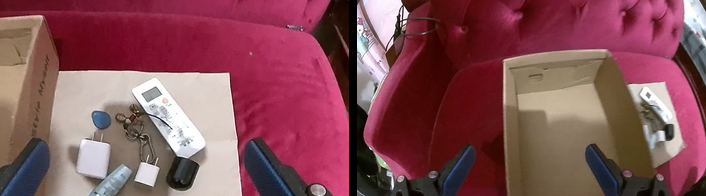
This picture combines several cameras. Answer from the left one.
Query: Edge to edge, how wide is the white remote at (x=167, y=117)?
Result: Best guess: 4.7 cm.
Query: i need the depth for the black cap at (x=182, y=172)
Result: Estimated at 29.2 cm.
Query: need distance the large white charger at (x=94, y=157) to the cardboard sheet at (x=203, y=85)
Result: Best guess: 21.1 cm.
Query: how far away is the light blue tube at (x=106, y=193) from the black cap at (x=182, y=172)
Result: roughly 10.5 cm
